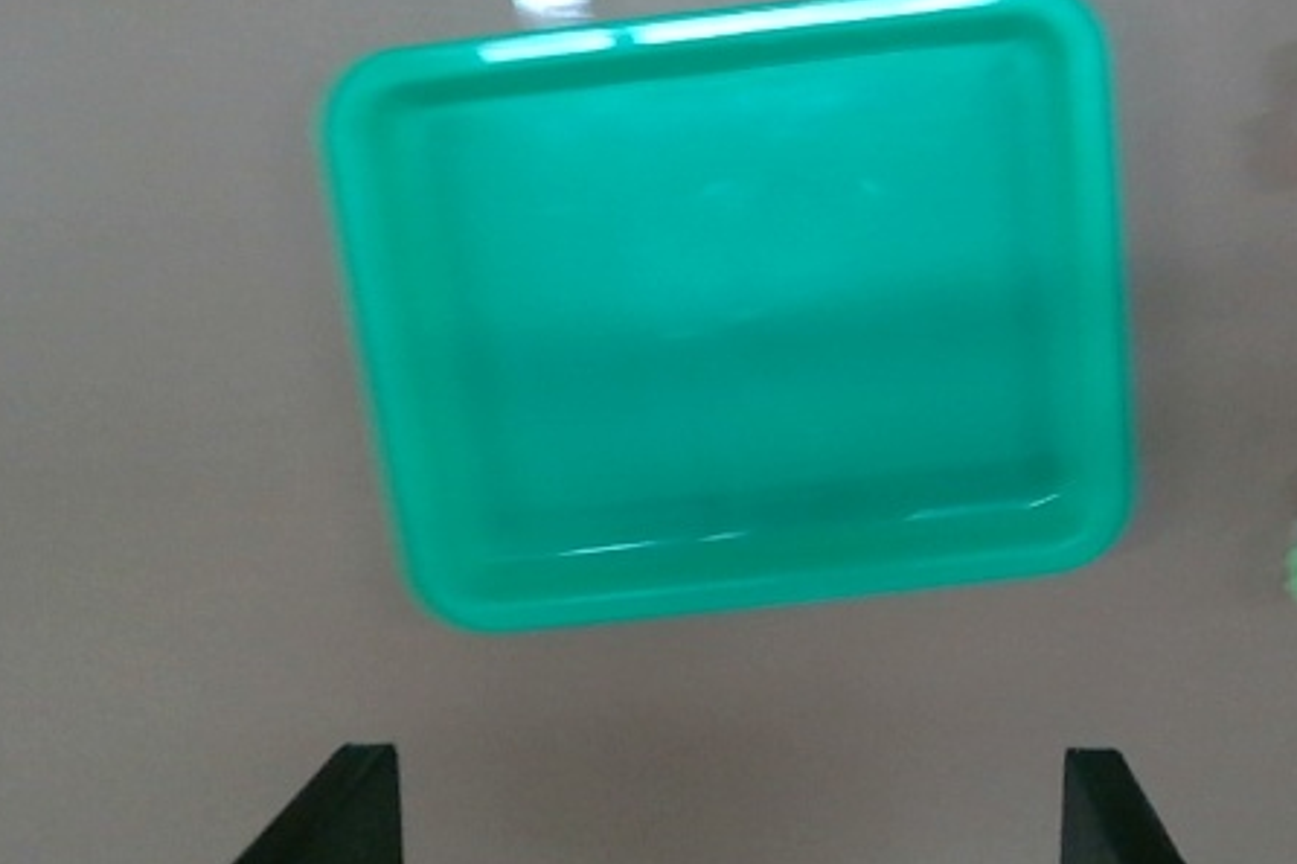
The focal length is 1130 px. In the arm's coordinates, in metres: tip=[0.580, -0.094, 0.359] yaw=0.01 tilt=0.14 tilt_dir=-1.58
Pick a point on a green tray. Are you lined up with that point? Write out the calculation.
Green tray: at (743, 306)
Going straight down, the gripper lands at: (784, 301)
Gap right in the picture ≈ -0.020 m
Gap up in the picture ≈ -0.002 m
Picture right, in the arm's axes = (cos(yaw), sin(yaw)) = (cos(0.01), sin(0.01)) = (1.000, 0.010)
Picture up, in the arm's axes = (-sin(yaw), cos(yaw)) = (-0.010, 1.000)
Move = gap right × picture right + gap up × picture up = -0.020 × (1.000, 0.010) + (-0.002) × (-0.010, 1.000) = (-0.020, -0.002) m
Goal = tip + move = (0.580, -0.094) + (-0.020, -0.002) = (0.560, -0.096) m
Distance to move = √((-0.020)² + (-0.002)²) = 0.02010 m
Lined up (within 0.02 m)? 0.02010 ≥ 0.02, so no
